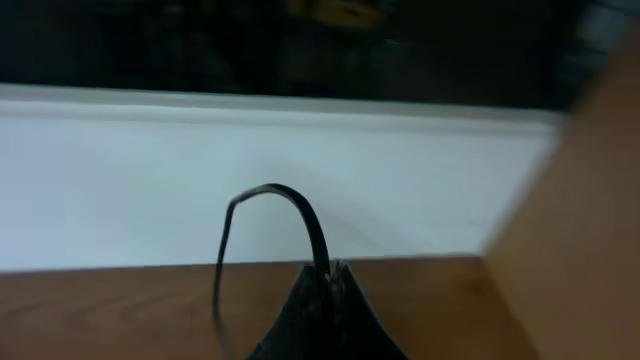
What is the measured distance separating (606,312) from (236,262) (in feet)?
2.150

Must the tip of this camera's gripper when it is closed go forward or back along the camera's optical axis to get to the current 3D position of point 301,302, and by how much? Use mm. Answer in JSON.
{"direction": "back", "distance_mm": 23}

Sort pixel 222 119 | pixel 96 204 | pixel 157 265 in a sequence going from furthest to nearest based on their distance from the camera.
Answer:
pixel 157 265 > pixel 96 204 > pixel 222 119

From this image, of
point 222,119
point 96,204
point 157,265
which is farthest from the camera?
point 157,265

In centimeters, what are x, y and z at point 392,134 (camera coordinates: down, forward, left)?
(-7.5, 55.2, -12.8)

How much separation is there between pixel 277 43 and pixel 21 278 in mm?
677

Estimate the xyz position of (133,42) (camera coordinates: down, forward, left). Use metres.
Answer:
(-0.209, 0.493, 0.281)

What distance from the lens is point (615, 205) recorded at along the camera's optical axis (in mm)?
496

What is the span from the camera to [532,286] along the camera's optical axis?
64.7cm

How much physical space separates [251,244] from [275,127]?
10.52 inches

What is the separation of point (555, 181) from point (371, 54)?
0.413 metres

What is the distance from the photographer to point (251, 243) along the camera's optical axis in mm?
657

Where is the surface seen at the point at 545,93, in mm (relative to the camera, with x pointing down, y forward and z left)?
(-164, 618, -439)

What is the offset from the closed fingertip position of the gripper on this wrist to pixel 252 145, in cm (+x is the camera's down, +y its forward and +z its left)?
(-8.8, 43.1, 10.4)

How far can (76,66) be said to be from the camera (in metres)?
0.499

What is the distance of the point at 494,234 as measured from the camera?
75.0cm

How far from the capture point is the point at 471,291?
0.741 meters

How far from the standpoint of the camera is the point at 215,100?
507mm

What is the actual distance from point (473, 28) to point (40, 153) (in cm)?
71.0

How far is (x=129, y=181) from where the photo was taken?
0.532m

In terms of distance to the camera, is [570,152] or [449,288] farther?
[449,288]

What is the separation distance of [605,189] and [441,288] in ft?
1.209

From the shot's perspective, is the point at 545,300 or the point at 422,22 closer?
the point at 422,22

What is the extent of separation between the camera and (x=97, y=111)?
18.18 inches

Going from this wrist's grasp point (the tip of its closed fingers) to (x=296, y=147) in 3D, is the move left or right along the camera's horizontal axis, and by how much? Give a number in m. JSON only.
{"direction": "left", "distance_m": 0.034}

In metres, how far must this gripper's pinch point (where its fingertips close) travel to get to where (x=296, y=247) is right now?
0.601
